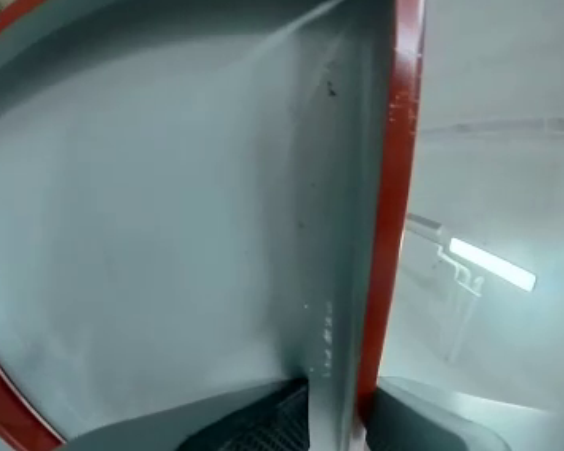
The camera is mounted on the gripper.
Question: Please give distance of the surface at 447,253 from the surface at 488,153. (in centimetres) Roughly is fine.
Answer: 141 cm

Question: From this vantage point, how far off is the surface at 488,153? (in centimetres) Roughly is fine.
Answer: 229 cm

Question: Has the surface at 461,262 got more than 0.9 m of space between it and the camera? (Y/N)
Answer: Y

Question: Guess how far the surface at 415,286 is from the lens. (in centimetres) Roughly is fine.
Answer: 326 cm

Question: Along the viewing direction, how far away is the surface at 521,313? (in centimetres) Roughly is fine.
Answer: 167 cm

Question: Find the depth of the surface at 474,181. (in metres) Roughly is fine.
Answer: 2.55 m

